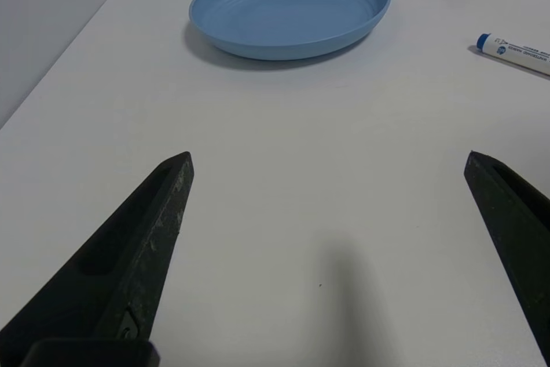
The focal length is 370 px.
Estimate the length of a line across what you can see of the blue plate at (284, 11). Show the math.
Physical size ~ 19.0 cm
Edge pixels: (190, 19), (389, 3)
Size in the image = sqrt((389 - 190)**2 + (19 - 3)**2) = 200 px
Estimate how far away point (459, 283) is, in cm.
18.0
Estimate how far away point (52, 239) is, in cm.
21.7
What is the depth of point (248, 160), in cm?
25.1
